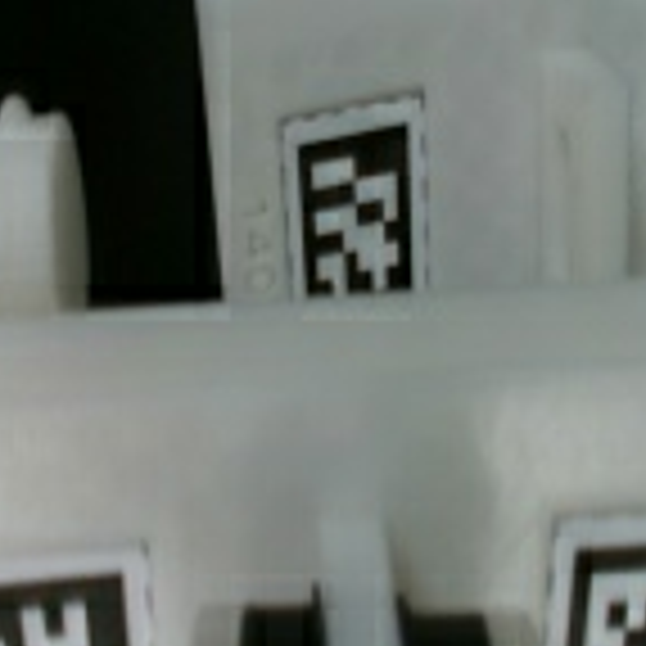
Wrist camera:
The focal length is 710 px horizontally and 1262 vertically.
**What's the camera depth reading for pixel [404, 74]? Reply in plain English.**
Close to 4.8 inches.

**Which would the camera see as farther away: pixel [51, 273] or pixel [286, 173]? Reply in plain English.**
Pixel [286, 173], by depth.

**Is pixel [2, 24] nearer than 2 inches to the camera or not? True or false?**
false

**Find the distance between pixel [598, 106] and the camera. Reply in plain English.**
4.5 inches or so.

